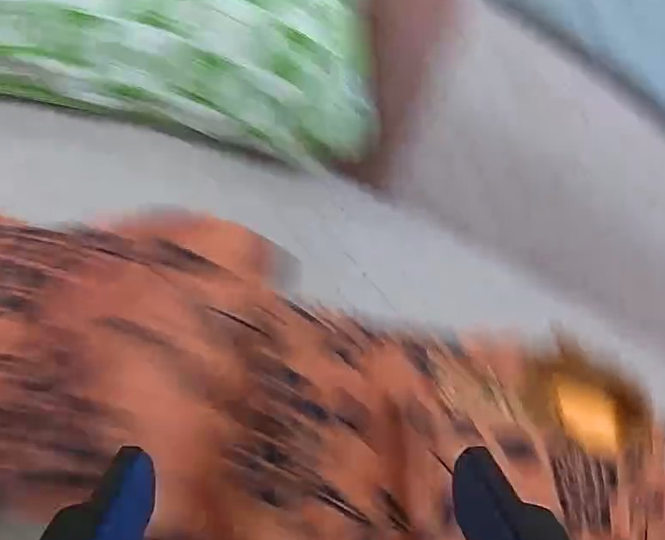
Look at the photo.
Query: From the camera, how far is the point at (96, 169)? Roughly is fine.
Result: about 31 cm
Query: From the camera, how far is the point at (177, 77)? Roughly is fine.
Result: about 35 cm
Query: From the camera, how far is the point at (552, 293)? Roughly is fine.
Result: about 59 cm
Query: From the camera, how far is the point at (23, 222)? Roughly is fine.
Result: about 24 cm
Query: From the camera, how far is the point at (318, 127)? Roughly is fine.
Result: about 42 cm
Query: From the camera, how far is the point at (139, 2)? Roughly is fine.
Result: about 33 cm
